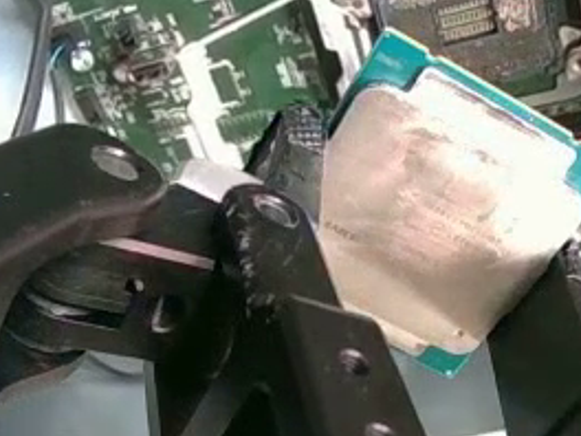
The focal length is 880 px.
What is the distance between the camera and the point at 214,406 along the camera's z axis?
0.318 ft

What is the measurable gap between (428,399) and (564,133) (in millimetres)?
168

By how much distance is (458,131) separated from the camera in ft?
0.432

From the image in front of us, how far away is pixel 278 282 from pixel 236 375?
1.1cm

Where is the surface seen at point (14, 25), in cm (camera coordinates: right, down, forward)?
(-9.9, -6.9, 33.1)

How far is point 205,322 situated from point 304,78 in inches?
8.54

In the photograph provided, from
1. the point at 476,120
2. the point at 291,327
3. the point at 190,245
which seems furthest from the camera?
the point at 476,120

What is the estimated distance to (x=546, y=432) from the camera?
12.4 cm

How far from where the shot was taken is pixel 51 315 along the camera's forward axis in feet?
0.332

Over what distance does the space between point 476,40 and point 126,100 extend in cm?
12.8

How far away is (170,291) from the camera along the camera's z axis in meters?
0.108

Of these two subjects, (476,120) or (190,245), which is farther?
(476,120)

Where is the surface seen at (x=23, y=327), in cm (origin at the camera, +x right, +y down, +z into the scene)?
(-3.0, 1.2, 10.1)

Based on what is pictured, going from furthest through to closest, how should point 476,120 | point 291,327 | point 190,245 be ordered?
point 476,120 → point 190,245 → point 291,327

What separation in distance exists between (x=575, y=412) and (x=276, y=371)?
2.23 inches

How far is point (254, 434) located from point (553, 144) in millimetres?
71

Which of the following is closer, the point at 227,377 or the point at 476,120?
the point at 227,377

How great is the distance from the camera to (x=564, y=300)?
134mm

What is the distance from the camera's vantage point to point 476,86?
13.3cm

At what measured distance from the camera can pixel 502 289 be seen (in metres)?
0.145

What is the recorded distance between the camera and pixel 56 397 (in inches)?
14.00

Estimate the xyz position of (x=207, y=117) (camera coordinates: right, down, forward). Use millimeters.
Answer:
(-29, -36, 327)
